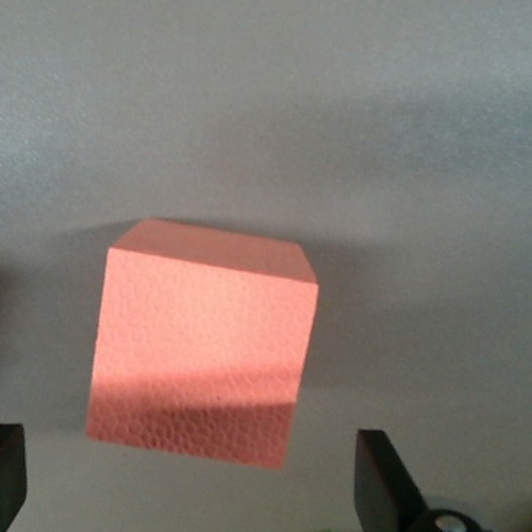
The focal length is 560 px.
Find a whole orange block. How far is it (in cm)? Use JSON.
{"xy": [202, 341], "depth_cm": 15.9}
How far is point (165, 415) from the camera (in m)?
0.164
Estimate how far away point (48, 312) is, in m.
0.222
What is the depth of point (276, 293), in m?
0.157
